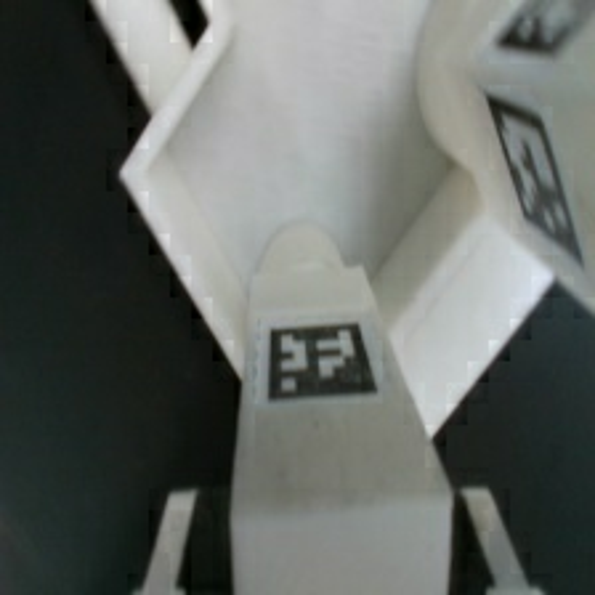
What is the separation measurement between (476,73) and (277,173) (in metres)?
0.066

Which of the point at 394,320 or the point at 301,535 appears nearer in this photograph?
the point at 301,535

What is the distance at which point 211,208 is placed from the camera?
137mm

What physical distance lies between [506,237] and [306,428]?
0.077 m

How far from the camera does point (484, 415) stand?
0.527ft

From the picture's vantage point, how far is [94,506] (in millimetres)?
156

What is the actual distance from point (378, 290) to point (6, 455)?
0.445 feet

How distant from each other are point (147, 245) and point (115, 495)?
0.057m

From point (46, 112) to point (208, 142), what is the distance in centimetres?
4.9

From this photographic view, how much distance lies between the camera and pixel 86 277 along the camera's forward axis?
139mm

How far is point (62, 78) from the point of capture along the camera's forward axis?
127 mm

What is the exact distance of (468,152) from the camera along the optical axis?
0.365ft

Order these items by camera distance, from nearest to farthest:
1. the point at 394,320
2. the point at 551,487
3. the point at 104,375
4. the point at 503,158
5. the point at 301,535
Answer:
the point at 301,535, the point at 503,158, the point at 394,320, the point at 104,375, the point at 551,487

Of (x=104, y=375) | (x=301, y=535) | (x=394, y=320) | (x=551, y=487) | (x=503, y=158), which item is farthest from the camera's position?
(x=551, y=487)

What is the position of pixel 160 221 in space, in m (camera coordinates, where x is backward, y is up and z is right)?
(-0.110, 0.010, -0.037)

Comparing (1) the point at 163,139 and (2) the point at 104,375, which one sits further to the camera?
(2) the point at 104,375

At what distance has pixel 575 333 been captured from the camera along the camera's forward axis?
15.7 cm

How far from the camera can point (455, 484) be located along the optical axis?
0.166 meters

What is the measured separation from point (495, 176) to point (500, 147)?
10 millimetres

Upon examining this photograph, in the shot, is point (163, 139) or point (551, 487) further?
point (551, 487)

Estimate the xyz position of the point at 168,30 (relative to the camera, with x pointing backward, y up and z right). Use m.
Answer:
(-0.112, 0.039, -0.036)

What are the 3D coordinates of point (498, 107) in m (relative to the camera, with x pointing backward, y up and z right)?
(-0.086, 0.021, 0.040)

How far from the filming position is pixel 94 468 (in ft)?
0.503
